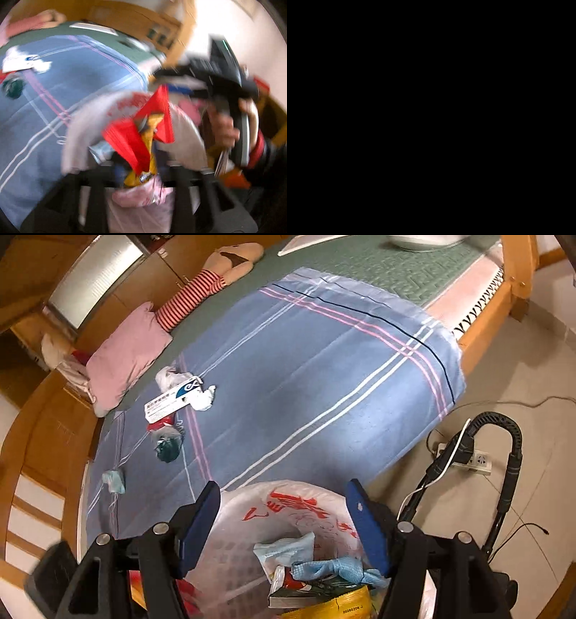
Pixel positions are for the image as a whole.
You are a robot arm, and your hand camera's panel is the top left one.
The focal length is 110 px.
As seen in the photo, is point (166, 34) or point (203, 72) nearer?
point (203, 72)

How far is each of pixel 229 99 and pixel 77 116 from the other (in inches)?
9.12

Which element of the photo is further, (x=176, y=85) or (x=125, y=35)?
(x=125, y=35)

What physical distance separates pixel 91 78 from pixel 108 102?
16.4 cm

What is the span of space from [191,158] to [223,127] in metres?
0.13

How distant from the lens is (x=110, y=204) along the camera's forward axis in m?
0.17

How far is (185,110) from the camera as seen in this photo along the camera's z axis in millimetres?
1226

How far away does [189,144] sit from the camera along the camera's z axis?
251mm

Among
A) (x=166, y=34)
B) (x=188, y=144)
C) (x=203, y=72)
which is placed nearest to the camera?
(x=203, y=72)

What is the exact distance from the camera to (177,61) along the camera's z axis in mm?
744

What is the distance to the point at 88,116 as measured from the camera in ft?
0.50

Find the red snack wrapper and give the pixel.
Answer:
(129, 135)

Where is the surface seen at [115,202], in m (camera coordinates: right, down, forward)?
(-0.049, 0.184, 0.175)

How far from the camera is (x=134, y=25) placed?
3.353ft

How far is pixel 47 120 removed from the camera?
15.4 centimetres

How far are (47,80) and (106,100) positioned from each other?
198 millimetres

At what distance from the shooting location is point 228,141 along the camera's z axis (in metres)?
0.14

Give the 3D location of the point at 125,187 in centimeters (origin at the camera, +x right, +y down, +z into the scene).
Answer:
(-3.0, 15.7, 20.3)
